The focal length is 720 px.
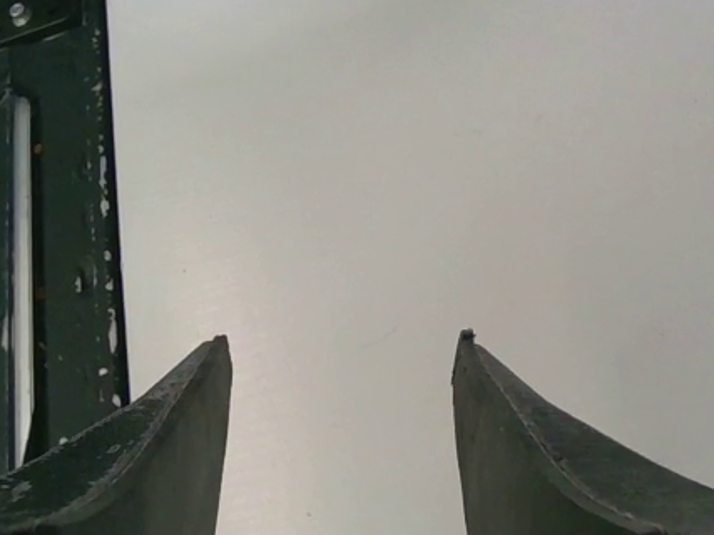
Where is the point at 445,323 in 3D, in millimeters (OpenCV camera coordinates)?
(41, 26, 334)

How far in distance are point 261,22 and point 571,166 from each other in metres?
0.200

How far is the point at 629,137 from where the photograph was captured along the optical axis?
34.5 centimetres

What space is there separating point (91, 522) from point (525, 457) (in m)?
0.051

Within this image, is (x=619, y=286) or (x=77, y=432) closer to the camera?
(x=619, y=286)

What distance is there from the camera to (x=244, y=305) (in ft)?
1.185

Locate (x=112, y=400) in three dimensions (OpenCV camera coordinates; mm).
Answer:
(-122, 66, 358)

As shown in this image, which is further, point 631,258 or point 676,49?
point 676,49

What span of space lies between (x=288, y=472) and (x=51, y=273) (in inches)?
7.02

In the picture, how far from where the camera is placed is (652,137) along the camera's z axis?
342mm

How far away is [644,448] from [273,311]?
179mm

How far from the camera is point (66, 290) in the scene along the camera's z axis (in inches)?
15.29

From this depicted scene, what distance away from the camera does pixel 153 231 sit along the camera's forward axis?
0.390 metres

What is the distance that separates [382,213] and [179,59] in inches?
6.57

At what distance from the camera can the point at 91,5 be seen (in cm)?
46.0

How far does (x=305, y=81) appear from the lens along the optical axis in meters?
0.401

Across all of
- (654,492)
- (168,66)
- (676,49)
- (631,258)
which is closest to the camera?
(654,492)

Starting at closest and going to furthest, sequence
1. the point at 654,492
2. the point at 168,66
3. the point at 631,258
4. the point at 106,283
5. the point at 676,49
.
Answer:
1. the point at 654,492
2. the point at 631,258
3. the point at 676,49
4. the point at 106,283
5. the point at 168,66

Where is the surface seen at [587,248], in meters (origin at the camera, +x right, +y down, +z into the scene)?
(0.105, -0.009, 0.330)

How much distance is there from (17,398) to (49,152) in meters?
0.148

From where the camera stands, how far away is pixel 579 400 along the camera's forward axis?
308mm

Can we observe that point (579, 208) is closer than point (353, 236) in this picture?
Yes

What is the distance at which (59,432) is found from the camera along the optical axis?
0.359 meters
